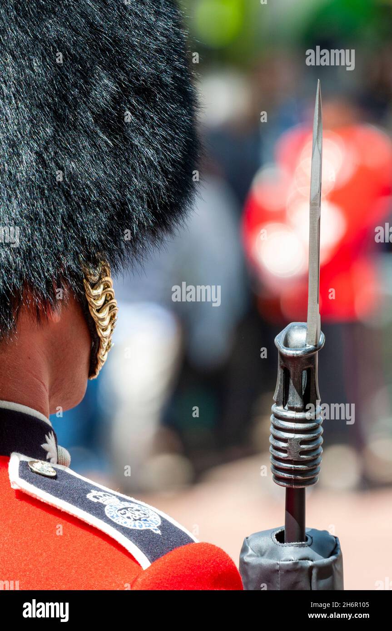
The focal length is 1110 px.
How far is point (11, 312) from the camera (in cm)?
79.8
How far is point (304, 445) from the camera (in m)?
0.751
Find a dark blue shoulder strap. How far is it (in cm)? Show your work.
Location: (101, 509)
Opposite edges: (9, 464), (191, 542)
Apparent size = sqrt((191 - 9)**2 + (542 - 464)**2) = 198 px
True size ~ 13.7 cm
Distance from the camera = focal length * true size / apparent size = 1110 * 13.7 / 198 = 76.8 cm
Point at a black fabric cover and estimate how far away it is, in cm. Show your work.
Location: (291, 561)
Opposite edges: (240, 561), (341, 563)
Apparent size = sqrt((341 - 240)**2 + (563 - 561)**2) = 101 px
True size ~ 6.9 cm
Distance from the camera = focal length * true size / apparent size = 1110 * 6.9 / 101 = 75.8 cm
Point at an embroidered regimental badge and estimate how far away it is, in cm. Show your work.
Location: (127, 512)
Opposite edges: (87, 494), (160, 532)
Apparent size = sqrt((160 - 87)**2 + (532 - 494)**2) = 82 px
True size ~ 5.8 cm
Distance from the camera = focal length * true size / apparent size = 1110 * 5.8 / 82 = 78.5 cm
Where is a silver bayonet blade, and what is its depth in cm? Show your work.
Location: (315, 227)
Opposite edges: (312, 344), (317, 81)
Apparent size = sqrt((317 - 312)**2 + (344 - 81)**2) = 263 px
True size ~ 17.7 cm
Distance from the camera = focal length * true size / apparent size = 1110 * 17.7 / 263 = 74.7 cm
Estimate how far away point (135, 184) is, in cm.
85.7
